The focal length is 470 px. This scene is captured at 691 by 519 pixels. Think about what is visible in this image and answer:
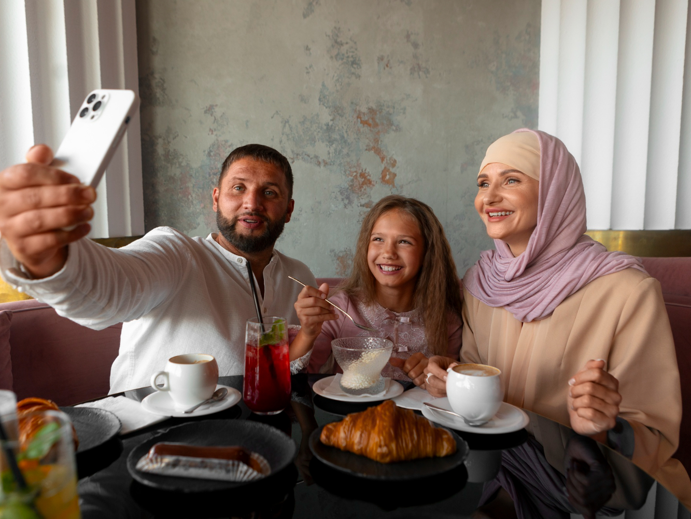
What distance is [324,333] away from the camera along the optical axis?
6.08ft

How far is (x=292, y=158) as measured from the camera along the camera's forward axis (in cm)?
286

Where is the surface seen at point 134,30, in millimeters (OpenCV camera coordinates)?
(-1169, -1267, 2581)

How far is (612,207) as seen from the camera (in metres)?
2.87

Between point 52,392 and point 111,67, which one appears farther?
point 111,67

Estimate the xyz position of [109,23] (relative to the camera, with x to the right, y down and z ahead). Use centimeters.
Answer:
(-124, -123, 244)

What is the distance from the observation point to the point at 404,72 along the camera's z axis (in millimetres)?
2928

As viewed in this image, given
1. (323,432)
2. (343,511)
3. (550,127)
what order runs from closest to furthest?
(343,511) < (323,432) < (550,127)

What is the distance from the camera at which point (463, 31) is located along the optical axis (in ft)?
9.70

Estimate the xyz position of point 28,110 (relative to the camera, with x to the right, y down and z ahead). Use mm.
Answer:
(-1418, -665, 2070)

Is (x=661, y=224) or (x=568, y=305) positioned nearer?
(x=568, y=305)

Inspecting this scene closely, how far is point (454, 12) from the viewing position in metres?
2.94

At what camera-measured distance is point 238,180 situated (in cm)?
171

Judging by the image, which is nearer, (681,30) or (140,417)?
(140,417)

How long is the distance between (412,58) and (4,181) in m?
2.65

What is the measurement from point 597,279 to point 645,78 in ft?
6.30

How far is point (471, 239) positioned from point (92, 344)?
2.25m

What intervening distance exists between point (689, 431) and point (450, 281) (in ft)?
3.12

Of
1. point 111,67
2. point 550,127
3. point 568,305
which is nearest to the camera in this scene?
point 568,305

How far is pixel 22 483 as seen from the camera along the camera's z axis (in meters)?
0.44

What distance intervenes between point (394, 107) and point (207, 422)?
2479 mm

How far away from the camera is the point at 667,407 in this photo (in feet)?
4.26

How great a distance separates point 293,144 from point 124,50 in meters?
1.03
